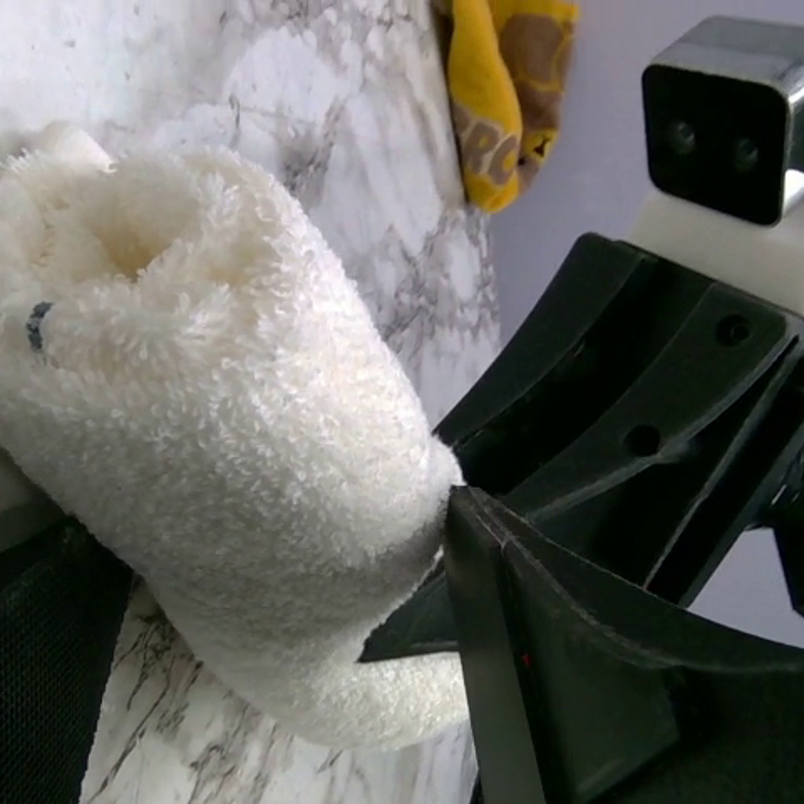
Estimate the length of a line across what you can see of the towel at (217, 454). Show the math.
Physical size ~ 5.6 cm
Endpoints: (113, 552), (369, 315)
Apparent size = sqrt((369 - 113)**2 + (552 - 315)**2) = 349 px
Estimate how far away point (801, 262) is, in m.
0.17
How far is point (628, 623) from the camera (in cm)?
7.8
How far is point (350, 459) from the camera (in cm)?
10.7
